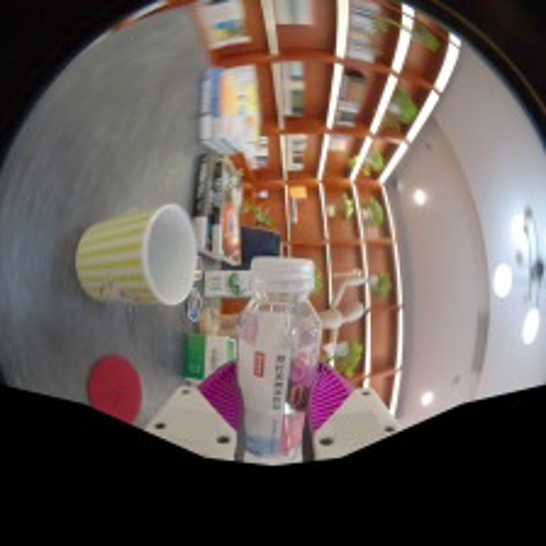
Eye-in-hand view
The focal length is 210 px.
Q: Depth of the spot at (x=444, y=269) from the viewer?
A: 163 centimetres.
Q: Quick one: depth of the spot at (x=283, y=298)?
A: 10 centimetres.
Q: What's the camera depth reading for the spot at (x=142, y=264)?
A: 11 centimetres.
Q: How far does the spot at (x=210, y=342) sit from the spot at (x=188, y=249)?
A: 20 centimetres.
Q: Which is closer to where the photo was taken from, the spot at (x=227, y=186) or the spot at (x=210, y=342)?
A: The spot at (x=210, y=342).
